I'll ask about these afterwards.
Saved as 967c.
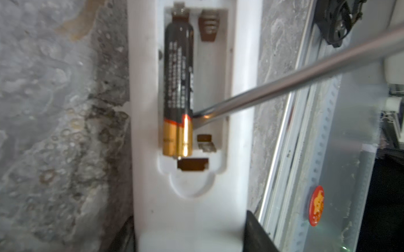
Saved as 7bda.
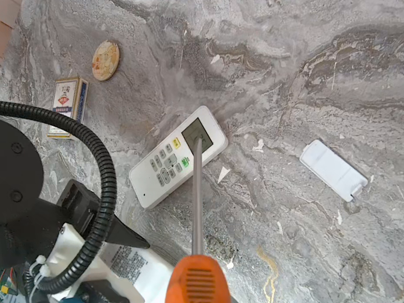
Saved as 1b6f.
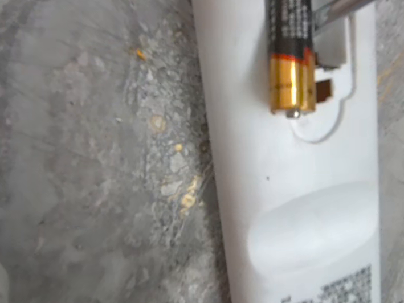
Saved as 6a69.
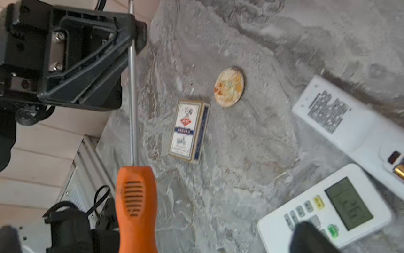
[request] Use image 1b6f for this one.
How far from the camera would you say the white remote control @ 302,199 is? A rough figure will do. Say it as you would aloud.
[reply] Ten centimetres
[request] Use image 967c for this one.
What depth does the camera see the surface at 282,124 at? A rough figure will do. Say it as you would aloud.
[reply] Nineteen centimetres
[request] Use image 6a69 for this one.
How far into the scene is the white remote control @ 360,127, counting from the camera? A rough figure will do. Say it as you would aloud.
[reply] Thirty-four centimetres
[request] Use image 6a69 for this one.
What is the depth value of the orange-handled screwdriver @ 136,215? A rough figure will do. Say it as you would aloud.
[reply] Sixteen centimetres
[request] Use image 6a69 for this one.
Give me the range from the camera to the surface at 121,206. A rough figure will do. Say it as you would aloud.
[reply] Seventeen centimetres
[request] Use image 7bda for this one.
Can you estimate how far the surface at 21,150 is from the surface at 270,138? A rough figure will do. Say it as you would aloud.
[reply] Twenty-three centimetres
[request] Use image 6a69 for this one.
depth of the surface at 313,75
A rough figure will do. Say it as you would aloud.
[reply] Forty-one centimetres
